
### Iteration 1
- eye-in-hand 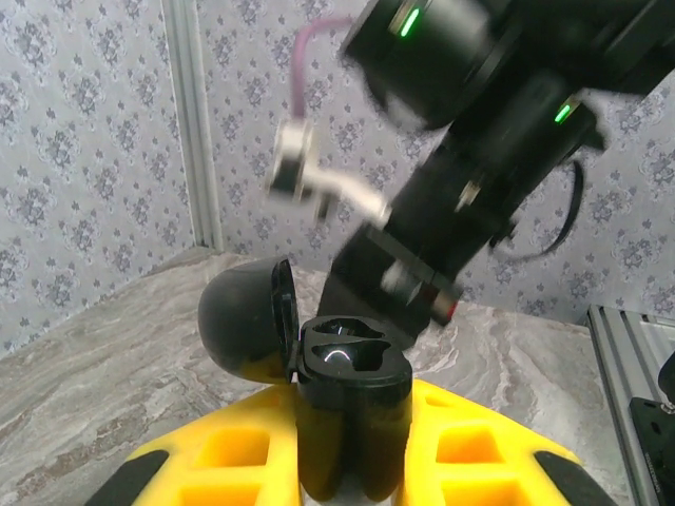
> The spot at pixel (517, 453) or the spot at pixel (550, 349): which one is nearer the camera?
The spot at pixel (517, 453) is closest.
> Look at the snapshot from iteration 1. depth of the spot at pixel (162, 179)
Its depth is about 29.8 inches.
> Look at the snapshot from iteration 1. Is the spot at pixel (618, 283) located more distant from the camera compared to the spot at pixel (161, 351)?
Yep.

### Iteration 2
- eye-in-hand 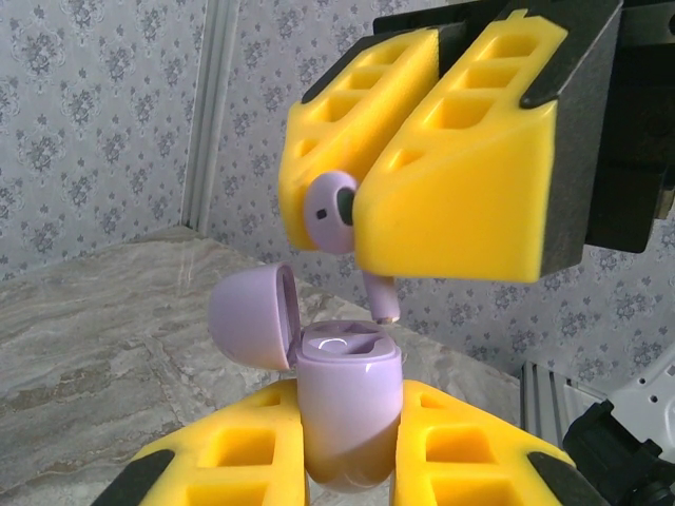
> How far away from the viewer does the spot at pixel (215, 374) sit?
It's 20.0 inches away.

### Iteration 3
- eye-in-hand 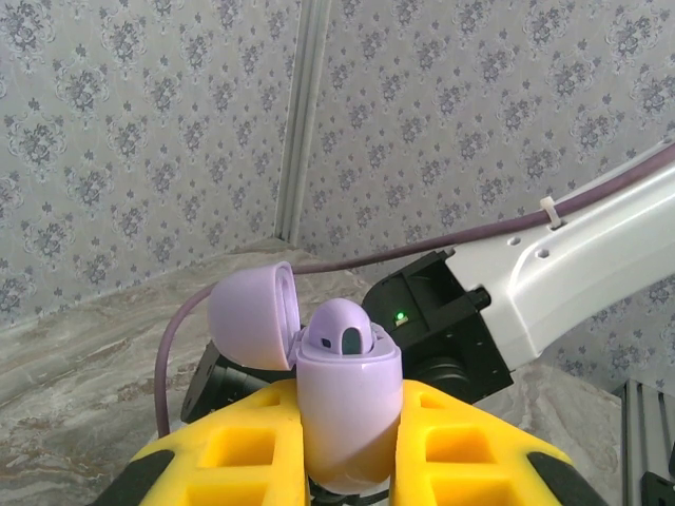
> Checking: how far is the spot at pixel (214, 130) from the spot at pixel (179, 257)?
Straight line: 9.4 inches.
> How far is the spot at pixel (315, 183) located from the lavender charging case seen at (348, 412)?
I'd say 34.2 inches.
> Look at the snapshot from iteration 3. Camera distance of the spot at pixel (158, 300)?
About 25.2 inches from the camera.
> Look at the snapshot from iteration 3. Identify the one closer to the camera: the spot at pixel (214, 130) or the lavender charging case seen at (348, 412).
The nearer one is the lavender charging case seen at (348, 412).
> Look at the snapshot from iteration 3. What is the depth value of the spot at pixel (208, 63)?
About 26.1 inches from the camera.
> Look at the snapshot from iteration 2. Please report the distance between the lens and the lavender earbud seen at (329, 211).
It's roughly 2.9 inches from the lens.
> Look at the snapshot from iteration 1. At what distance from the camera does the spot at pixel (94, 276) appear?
About 25.6 inches.
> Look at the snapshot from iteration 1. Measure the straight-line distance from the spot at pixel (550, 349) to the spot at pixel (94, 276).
27.1 inches
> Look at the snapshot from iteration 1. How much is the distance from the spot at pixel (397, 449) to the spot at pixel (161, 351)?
Somewhere around 21.1 inches.
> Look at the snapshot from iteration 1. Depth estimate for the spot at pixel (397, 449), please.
Around 2.6 inches.
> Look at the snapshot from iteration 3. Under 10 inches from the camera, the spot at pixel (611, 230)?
Yep.
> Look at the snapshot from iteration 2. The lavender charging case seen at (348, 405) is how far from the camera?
Maybe 2.8 inches.
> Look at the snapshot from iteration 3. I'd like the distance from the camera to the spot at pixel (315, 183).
Looks like 36.2 inches.
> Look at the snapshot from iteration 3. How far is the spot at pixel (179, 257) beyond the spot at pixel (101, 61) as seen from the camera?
I'd say 9.0 inches.
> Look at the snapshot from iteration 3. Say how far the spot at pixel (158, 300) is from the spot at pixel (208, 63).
Estimated: 15.3 inches.
